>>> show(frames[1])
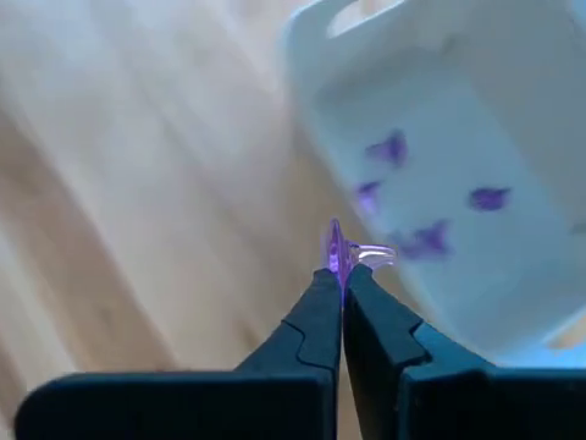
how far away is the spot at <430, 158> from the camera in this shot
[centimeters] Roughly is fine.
25cm
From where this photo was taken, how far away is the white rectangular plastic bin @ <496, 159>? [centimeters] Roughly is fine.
26cm
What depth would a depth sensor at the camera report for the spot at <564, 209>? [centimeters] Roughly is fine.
25cm
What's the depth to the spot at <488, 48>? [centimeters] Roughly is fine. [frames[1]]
23cm
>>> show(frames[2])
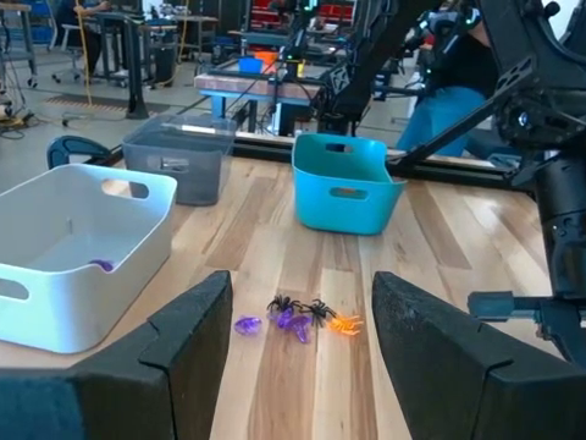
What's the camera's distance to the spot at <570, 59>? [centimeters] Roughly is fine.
37cm
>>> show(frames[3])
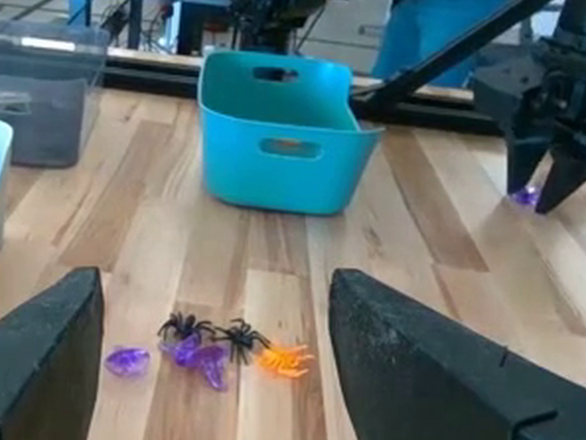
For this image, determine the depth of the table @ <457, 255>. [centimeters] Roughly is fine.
52cm
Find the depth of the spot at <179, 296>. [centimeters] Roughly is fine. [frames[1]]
23cm
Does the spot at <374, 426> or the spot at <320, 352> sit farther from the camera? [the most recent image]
The spot at <320, 352>
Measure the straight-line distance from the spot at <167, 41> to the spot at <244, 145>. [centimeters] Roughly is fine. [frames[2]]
454cm
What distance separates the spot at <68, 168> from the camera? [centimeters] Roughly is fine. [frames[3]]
53cm
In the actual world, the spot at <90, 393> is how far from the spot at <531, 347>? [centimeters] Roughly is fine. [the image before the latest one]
7cm
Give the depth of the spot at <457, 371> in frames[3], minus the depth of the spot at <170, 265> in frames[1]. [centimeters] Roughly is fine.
-16cm
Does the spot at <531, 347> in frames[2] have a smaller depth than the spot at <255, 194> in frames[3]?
Yes
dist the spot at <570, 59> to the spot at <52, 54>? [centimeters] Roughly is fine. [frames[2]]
613cm
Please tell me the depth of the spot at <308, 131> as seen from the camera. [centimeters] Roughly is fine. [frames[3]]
48cm
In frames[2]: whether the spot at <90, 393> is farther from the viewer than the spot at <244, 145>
No
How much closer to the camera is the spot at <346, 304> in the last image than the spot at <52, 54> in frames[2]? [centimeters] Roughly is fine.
493cm
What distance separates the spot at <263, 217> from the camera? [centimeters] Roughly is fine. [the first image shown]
24cm
